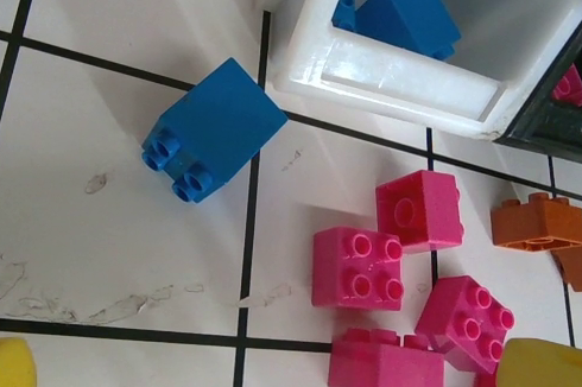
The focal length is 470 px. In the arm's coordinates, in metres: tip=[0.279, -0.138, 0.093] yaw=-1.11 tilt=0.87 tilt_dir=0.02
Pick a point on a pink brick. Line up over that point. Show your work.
Pink brick: pixel (356, 261)
Spot straight below the gripper: (156, 349)
Gap right in the picture ≈ 0.074 m
Gap up in the picture ≈ 0.034 m
Picture right, in the arm's axes = (cos(yaw), sin(yaw)) = (cos(-1.11), sin(-1.11)) = (0.445, -0.896)
Picture up, in the arm's axes = (-sin(yaw), cos(yaw)) = (0.896, 0.445)
Move = gap right × picture right + gap up × picture up = 0.074 × (0.445, -0.896) + 0.034 × (0.896, 0.445) = (0.063, -0.051) m
Target = tip + move = (0.279, -0.138) + (0.063, -0.051) = (0.342, -0.189) m
Length of the move = √(0.063² + (-0.051)²) = 0.081 m
Lined up already (within 0.02 m)? 0.081 ≥ 0.02, so no
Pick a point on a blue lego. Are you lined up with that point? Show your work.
Blue lego: pixel (210, 133)
Spot straight below the gripper: (156, 349)
Gap right in the picture ≈ 0.007 m
Gap up in the picture ≈ 0.072 m
Picture right, in the arm's axes = (cos(yaw), sin(yaw)) = (cos(-1.11), sin(-1.11)) = (0.445, -0.896)
Picture up, in the arm's axes = (-sin(yaw), cos(yaw)) = (0.896, 0.445)
Move = gap right × picture right + gap up × picture up = 0.007 × (0.445, -0.896) + 0.072 × (0.896, 0.445) = (0.068, 0.026) m
Target = tip + move = (0.279, -0.138) + (0.068, 0.026) = (0.347, -0.112) m
Length of the move = √(0.068² + 0.026²) = 0.073 m
Lined up (within 0.02 m)? 0.073 ≥ 0.02, so no
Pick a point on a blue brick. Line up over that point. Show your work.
Blue brick: pixel (406, 16)
Spot straight below the gripper: (156, 349)
Gap right in the picture ≈ 0.097 m
Gap up in the picture ≈ 0.146 m
Picture right, in the arm's axes = (cos(yaw), sin(yaw)) = (cos(-1.11), sin(-1.11)) = (0.445, -0.896)
Picture up, in the arm's axes = (-sin(yaw), cos(yaw)) = (0.896, 0.445)
Move = gap right × picture right + gap up × picture up = 0.097 × (0.445, -0.896) + 0.146 × (0.896, 0.445) = (0.174, -0.022) m
Target = tip + move = (0.279, -0.138) + (0.174, -0.022) = (0.453, -0.160) m
Length of the move = √(0.174² + (-0.022)²) = 0.175 m
Lined up already (within 0.02 m)? 0.175 ≥ 0.02, so no
